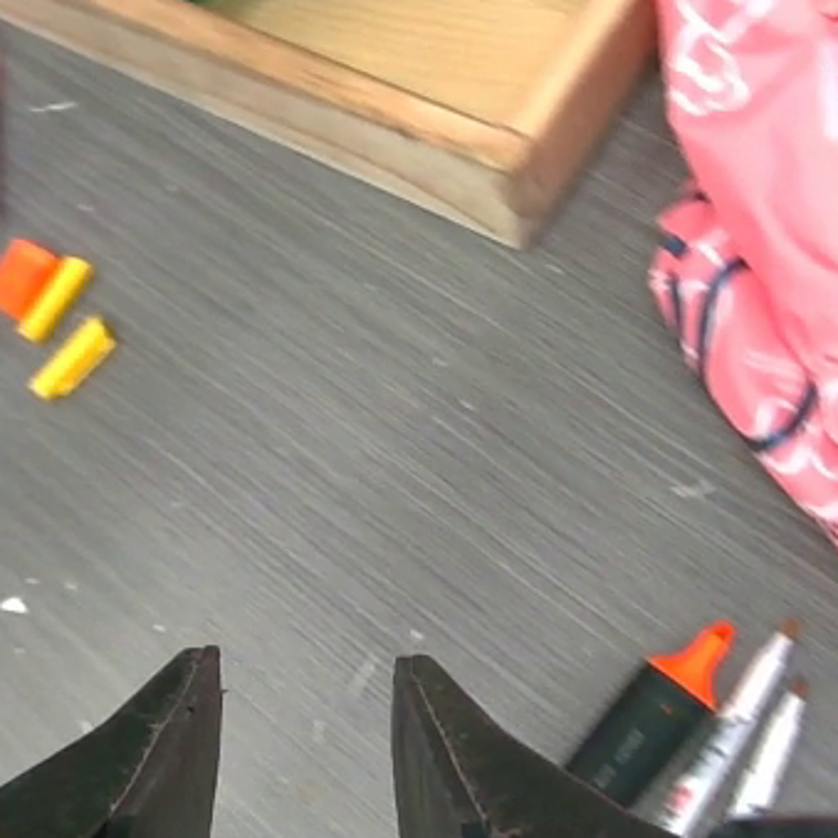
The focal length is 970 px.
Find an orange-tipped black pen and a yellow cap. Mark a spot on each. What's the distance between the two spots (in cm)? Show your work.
Orange-tipped black pen: at (668, 695), depth: about 31.9 cm
Yellow cap: at (92, 342), depth: about 41.4 cm
Offset in the image plane: about 25.2 cm
Depth offset = 41.4 - 31.9 = 9.5 cm
Total distance = sqrt(offset in the image plane^2 + depth offset^2) = sqrt(25.2^2 + 9.5^2) = 26.9 cm
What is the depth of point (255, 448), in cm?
39.5
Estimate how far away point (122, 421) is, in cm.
41.3
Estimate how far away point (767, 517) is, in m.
0.34
